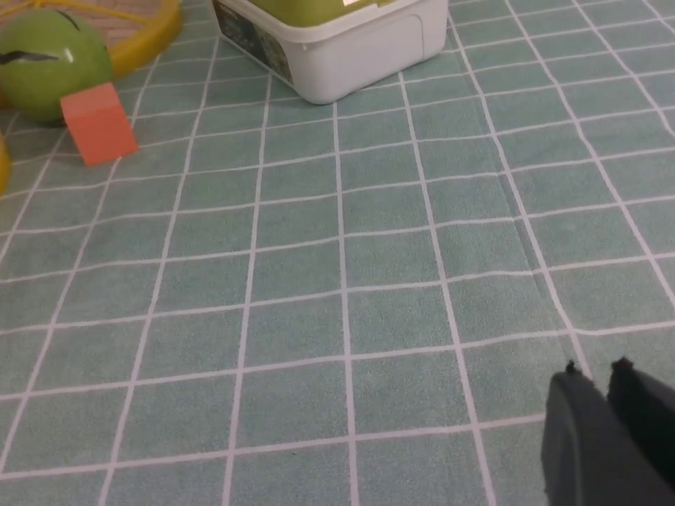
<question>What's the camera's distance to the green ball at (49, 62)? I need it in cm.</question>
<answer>It's about 43.0 cm away.</answer>
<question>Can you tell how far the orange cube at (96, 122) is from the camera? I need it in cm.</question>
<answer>Looks like 41.3 cm.</answer>
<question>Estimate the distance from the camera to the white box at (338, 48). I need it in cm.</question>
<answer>About 41.9 cm.</answer>
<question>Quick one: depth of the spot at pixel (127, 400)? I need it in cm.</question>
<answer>That's 28.0 cm.</answer>
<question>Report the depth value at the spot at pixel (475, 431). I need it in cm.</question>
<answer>It's about 24.4 cm away.</answer>
